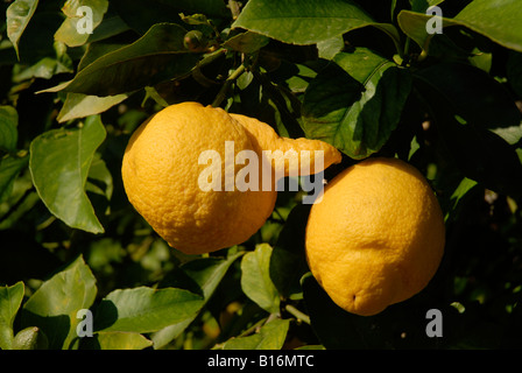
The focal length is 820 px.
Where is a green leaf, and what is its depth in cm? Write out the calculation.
Location: (135, 64)
Endpoints: (42, 91), (184, 47)
Size in pixels = √((184 - 42)² + (91 - 47)²) = 149 px
Actual size ≈ 7.7 cm
Depth = focal length · actual size / size in pixels = 820 · 7.7 / 149 = 42.4 cm
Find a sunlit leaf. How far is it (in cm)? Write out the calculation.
Location: (68, 171)
Endpoints: (64, 128), (69, 225)
Size in pixels = √((69 - 64)² + (225 - 128)²) = 97 px
Actual size ≈ 5.8 cm
Depth = focal length · actual size / size in pixels = 820 · 5.8 / 97 = 49.0 cm
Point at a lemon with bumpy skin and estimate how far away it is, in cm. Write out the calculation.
Location: (182, 175)
Endpoints: (124, 184), (338, 161)
Size in pixels = √((338 - 124)² + (184 - 161)²) = 215 px
Actual size ≈ 10.5 cm
Depth = focal length · actual size / size in pixels = 820 · 10.5 / 215 = 40.0 cm
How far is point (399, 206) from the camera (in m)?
0.408
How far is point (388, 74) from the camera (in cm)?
42.4
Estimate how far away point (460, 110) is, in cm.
42.1
